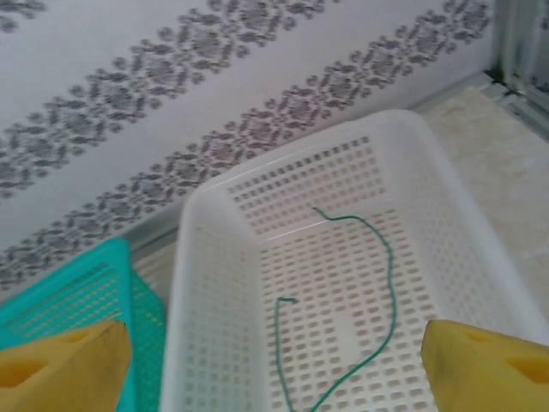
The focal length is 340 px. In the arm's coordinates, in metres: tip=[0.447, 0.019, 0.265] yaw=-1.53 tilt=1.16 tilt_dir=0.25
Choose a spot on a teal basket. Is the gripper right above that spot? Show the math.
Teal basket: at (98, 287)
Spot straight below the gripper: below the picture
Gap right in the picture ≈ -0.334 m
Gap up in the picture ≈ 0.157 m
Picture right, in the arm's axes = (cos(yaw), sin(yaw)) = (cos(-1.53), sin(-1.53)) = (0.041, -0.999)
Picture up, in the arm's axes = (-sin(yaw), cos(yaw)) = (0.999, 0.041)
Move = gap right × picture right + gap up × picture up = -0.334 × (0.041, -0.999) + 0.157 × (0.999, 0.041) = (0.143, 0.340) m
New position = tip + move = (0.447, 0.019) + (0.143, 0.340) = (0.590, 0.359) m
Distance to move = √(0.143² + 0.340²) = 0.369 m
Lined up (within 0.02 m)? 0.369 ≥ 0.02, so no
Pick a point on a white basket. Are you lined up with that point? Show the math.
White basket: at (254, 246)
Spot straight below the gripper: below the picture
Gap right in the picture ≈ -0.136 m
Gap up in the picture ≈ 0.196 m
Picture right, in the arm's axes = (cos(yaw), sin(yaw)) = (cos(-1.53), sin(-1.53)) = (0.041, -0.999)
Picture up, in the arm's axes = (-sin(yaw), cos(yaw)) = (0.999, 0.041)
Move = gap right × picture right + gap up × picture up = -0.136 × (0.041, -0.999) + 0.196 × (0.999, 0.041) = (0.190, 0.144) m
New position = tip + move = (0.447, 0.019) + (0.190, 0.144) = (0.637, 0.163) m
Distance to move = √(0.190² + 0.144²) = 0.238 m
Lined up (within 0.02 m)? 0.238 ≥ 0.02, so no
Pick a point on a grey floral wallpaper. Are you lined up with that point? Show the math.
Grey floral wallpaper: at (193, 51)
Spot straight below the gripper: below the picture
Gap right in the picture ≈ -0.116 m
Gap up in the picture ≈ 0.334 m
Picture right, in the arm's axes = (cos(yaw), sin(yaw)) = (cos(-1.53), sin(-1.53)) = (0.041, -0.999)
Picture up, in the arm's axes = (-sin(yaw), cos(yaw)) = (0.999, 0.041)
Move = gap right × picture right + gap up × picture up = -0.116 × (0.041, -0.999) + 0.334 × (0.999, 0.041) = (0.329, 0.130) m
New position = tip + move = (0.447, 0.019) + (0.329, 0.130) = (0.776, 0.149) m
Distance to move = √(0.329² + 0.130²) = 0.354 m
Lined up (within 0.02 m)? 0.354 ≥ 0.02, so no
